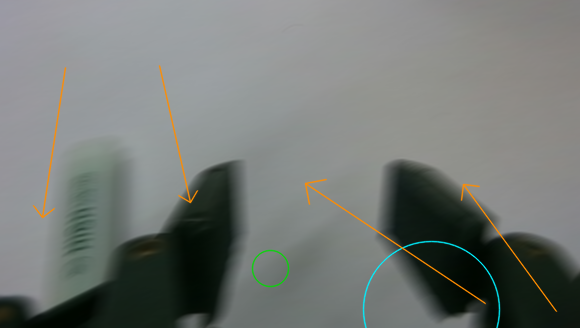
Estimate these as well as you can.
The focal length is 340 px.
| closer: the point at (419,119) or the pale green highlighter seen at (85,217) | pale green highlighter seen at (85,217) |
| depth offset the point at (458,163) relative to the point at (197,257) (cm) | 9.9 |
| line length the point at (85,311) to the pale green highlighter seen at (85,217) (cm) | 10.1 |
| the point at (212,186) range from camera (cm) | 8.6 |
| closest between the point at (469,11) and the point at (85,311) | point at (85,311) |
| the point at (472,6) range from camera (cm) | 22.9 |
